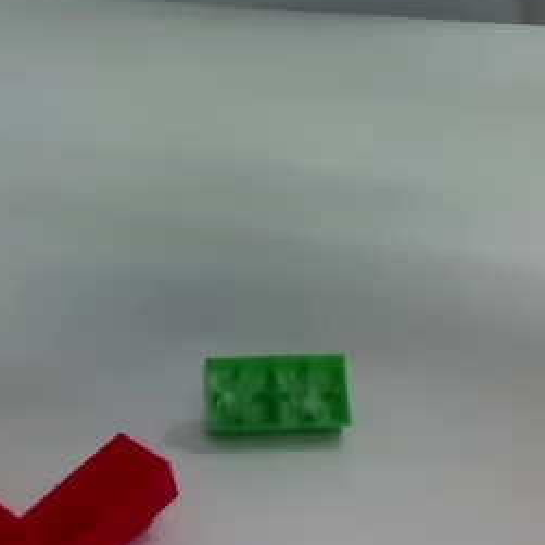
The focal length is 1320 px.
Prompt: Need the green block at pixel <257, 394>'s length. I need it in cm.
Response: approximately 3.2 centimeters

Prompt: From this photo, how wide is the green block at pixel <257, 394>? I need it in cm.
Response: approximately 1.7 centimeters

Prompt: What depth would a depth sensor at the camera report for the green block at pixel <257, 394>? I need it in cm.
Response: approximately 30.0 centimeters

